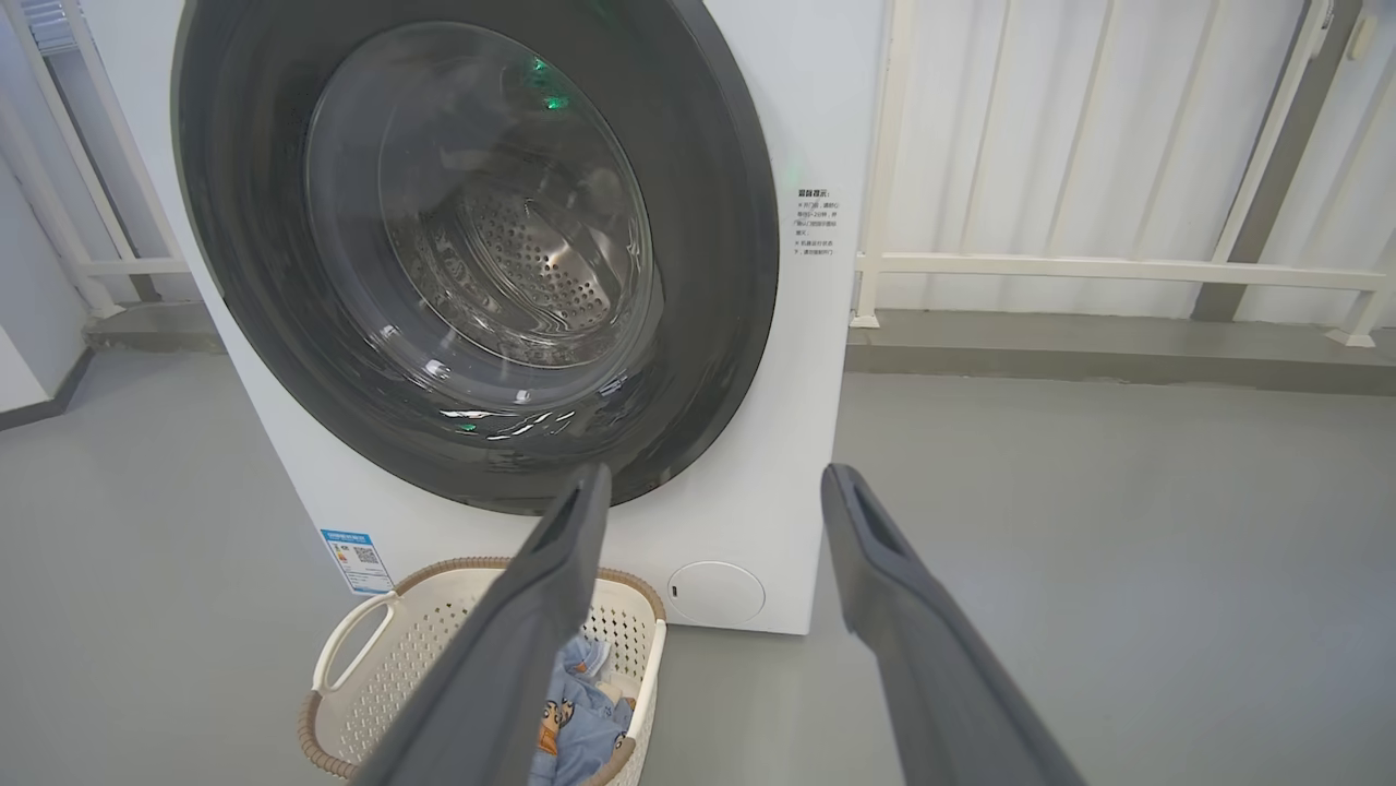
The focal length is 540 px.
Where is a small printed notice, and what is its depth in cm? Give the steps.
Position in the image: (816, 209)
Edge pixels: (814, 256), (819, 189)
Apparent size = sqrt((819 - 814)**2 + (256 - 189)**2) = 67 px
Real size ~ 4.5 cm
Depth = focal length * real size / apparent size = 540 * 4.5 / 67 = 36.3 cm
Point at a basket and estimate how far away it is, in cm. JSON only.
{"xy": [351, 705], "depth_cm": 45.9}
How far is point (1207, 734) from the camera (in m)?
0.493
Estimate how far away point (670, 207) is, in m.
0.361
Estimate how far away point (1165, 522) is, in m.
0.757
